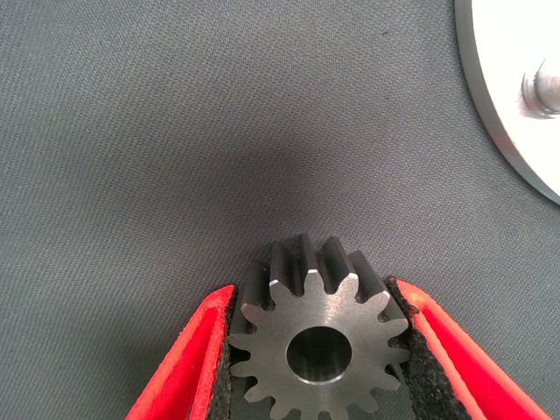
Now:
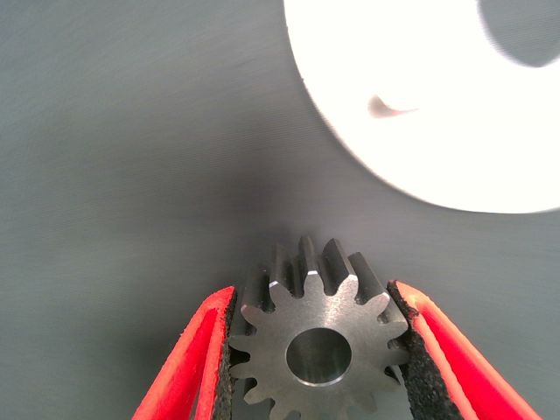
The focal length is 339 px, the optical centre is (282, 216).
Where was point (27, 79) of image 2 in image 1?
[99, 37]
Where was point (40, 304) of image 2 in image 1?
[88, 308]
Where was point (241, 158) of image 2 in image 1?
[345, 151]
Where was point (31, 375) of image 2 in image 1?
[71, 386]
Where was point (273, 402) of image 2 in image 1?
on the gripper
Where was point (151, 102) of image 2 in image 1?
[246, 75]
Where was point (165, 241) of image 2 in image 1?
[243, 245]
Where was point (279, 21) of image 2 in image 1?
out of view
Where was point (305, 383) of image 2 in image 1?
moved
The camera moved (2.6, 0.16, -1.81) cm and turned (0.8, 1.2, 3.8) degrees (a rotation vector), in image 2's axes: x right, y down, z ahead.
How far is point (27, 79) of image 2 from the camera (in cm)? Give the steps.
In image 1: (99, 37)
Lens distortion: small
With the camera's turn undone = (99, 37) rotated by (-0.8, -1.2, -3.8) degrees = (80, 54)
Parallax in x = 80 - 27 = 53 px
Pixels from centre = 80 - 282 = -202 px
Depth = (focal length · move right - pixels from centre · move ahead) / parallax = (339 · 2.6 - (-202) · (-1.81)) / 53 = (881.4 - 365.62) / 53 = 515.78 / 53 = 9.7 cm
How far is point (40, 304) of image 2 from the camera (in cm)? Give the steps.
In image 1: (88, 308)
Lens distortion: small
With the camera's turn undone = (88, 308) rotated by (-0.8, -1.2, -3.8) degrees = (84, 327)
Parallax in x = 84 - 40 = 44 px
Pixels from centre = 84 - 282 = -198 px
Depth = (focal length · move right - pixels from centre · move ahead) / parallax = (339 · 2.6 - (-198) · (-1.81)) / 44 = (881.4 - 358.38) / 44 = 523.02 / 44 = 11.9 cm
